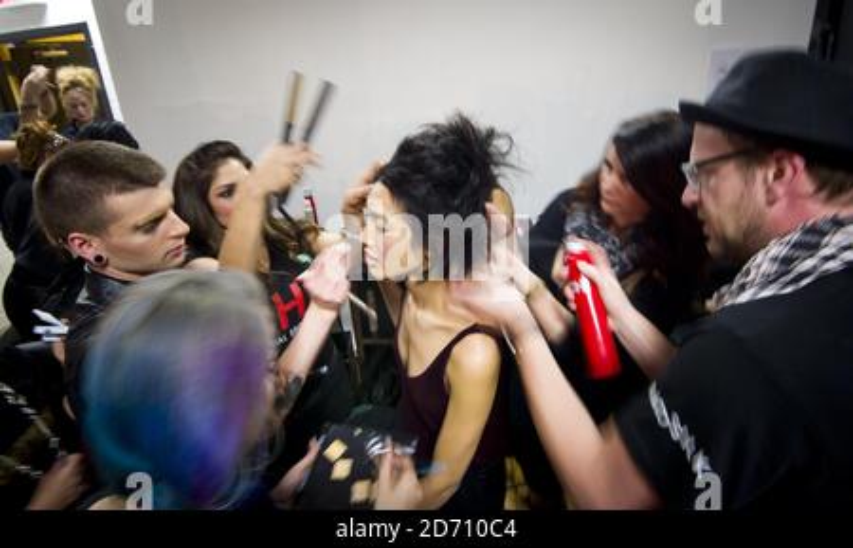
Which of the woman with dark hair at (429, 311) and the person with blue dyed hair at (196, 395) is at the greater distance from the camera? -> The woman with dark hair.
please estimate depth for the red spray can nozzle at (592, 317)
[cm] -> 98.1cm.
Estimate the distance from the camera to the eyeglasses at (707, 162). [cm] -> 87.4cm.
